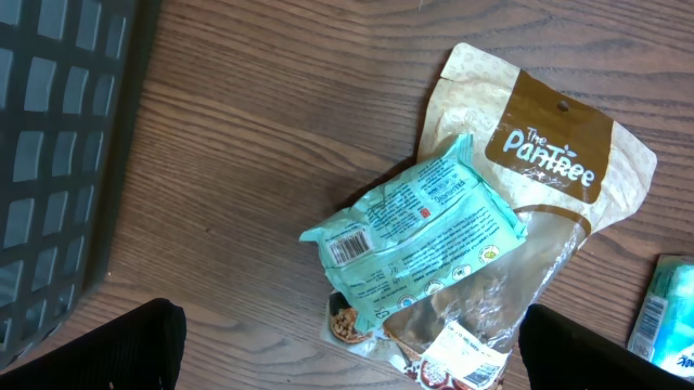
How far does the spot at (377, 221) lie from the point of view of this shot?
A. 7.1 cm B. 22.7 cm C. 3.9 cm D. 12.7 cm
B
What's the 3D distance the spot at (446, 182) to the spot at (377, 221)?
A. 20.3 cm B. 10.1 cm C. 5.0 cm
C
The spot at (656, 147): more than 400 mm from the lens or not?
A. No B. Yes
A
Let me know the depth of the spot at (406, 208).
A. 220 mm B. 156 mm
A
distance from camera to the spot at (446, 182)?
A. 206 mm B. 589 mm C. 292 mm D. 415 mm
A
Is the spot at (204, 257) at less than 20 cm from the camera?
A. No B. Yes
A
